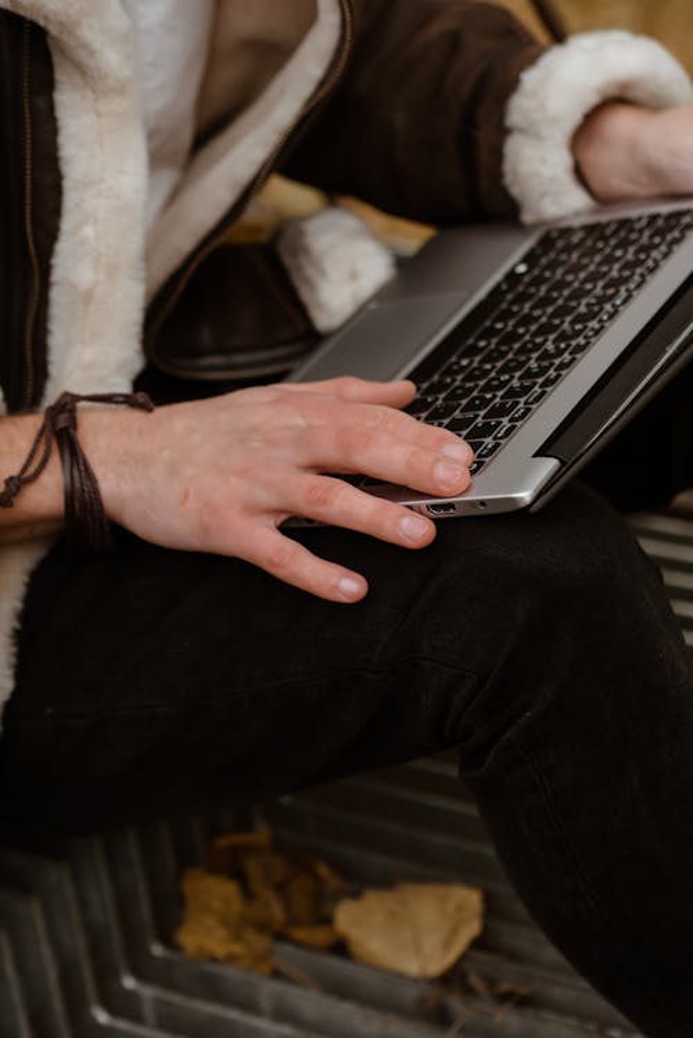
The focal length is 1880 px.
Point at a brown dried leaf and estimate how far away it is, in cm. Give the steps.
Pixel: (412, 926)
Edges: (338, 933), (481, 920)
Apparent size = √((481 - 338)² + (933 - 920)²) = 144 px
Physical size ≈ 8.0 cm
Depth = focal length × physical size / apparent size = 1880 × 8.0 / 144 = 104.4 cm
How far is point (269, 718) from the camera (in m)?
0.812
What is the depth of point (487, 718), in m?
0.783
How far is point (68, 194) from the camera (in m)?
0.875
